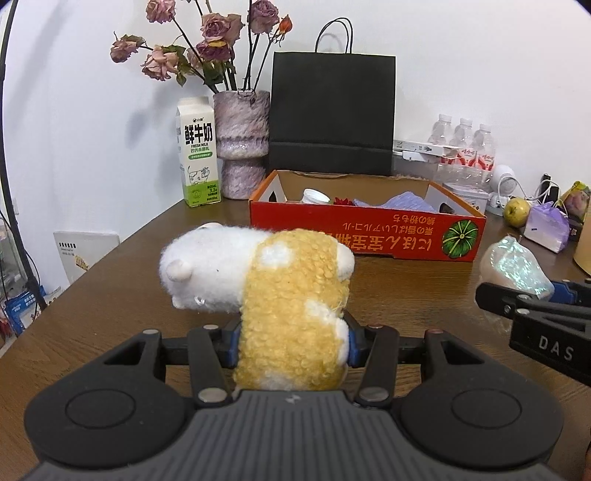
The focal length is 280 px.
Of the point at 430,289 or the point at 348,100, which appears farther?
the point at 348,100

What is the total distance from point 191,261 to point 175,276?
12 millimetres

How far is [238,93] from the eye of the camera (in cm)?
47.4

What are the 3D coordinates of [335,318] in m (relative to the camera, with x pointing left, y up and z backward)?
(-0.018, -0.030, -0.114)

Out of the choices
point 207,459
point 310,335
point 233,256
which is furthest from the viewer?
point 233,256

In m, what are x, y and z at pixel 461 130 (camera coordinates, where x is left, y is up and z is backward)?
(-0.414, 0.286, -0.545)

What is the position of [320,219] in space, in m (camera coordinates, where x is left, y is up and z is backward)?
(-0.032, 0.033, -0.331)

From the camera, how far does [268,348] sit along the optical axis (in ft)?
0.33

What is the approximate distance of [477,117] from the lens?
0.54 meters

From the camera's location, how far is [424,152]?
0.49 meters

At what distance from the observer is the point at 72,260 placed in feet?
2.86

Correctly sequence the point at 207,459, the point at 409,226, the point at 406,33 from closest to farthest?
the point at 207,459
the point at 409,226
the point at 406,33

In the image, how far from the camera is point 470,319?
0.23m

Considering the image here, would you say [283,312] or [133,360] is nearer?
[133,360]

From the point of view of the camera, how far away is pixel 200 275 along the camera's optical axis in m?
0.14

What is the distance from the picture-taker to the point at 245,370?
0.10 metres

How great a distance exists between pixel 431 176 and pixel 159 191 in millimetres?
710

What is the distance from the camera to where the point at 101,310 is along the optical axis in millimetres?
238

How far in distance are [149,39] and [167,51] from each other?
306mm

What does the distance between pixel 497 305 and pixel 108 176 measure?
0.96 meters

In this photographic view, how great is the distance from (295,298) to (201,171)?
48.5 centimetres

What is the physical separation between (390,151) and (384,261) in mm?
272

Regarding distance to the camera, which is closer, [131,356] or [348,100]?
[131,356]
